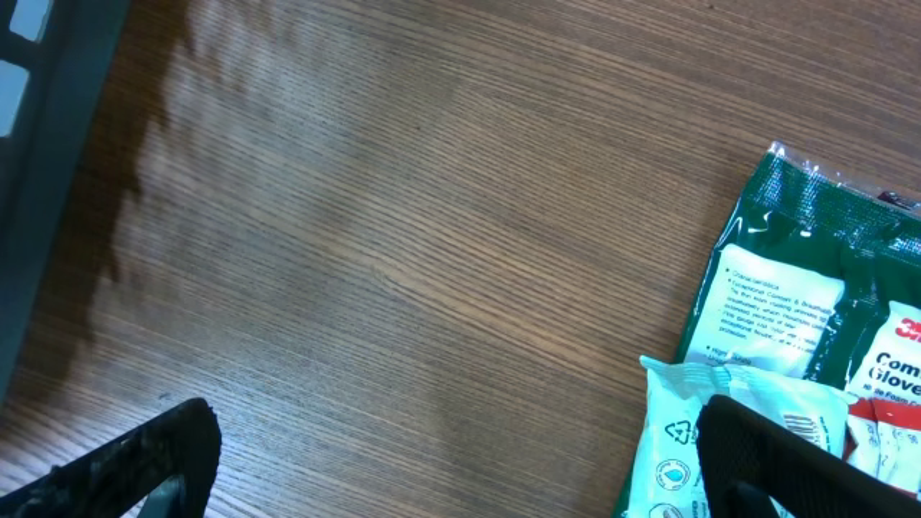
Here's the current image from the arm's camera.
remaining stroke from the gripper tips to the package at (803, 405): 7cm
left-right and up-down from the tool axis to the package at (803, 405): right: 14cm, down: 6cm
